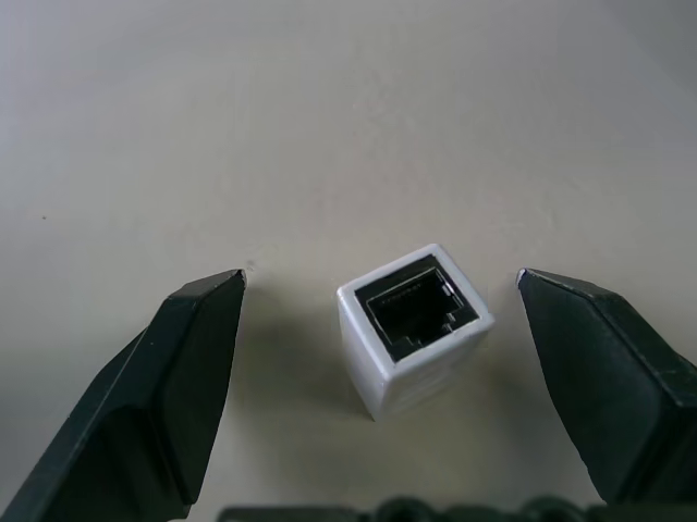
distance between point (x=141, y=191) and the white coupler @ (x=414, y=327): 8.6 cm
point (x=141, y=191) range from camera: 12.1 cm
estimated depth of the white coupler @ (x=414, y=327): 8.7 cm
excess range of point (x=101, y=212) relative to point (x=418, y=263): 3.4 cm
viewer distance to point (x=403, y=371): 7.4 cm
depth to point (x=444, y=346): 7.5 cm
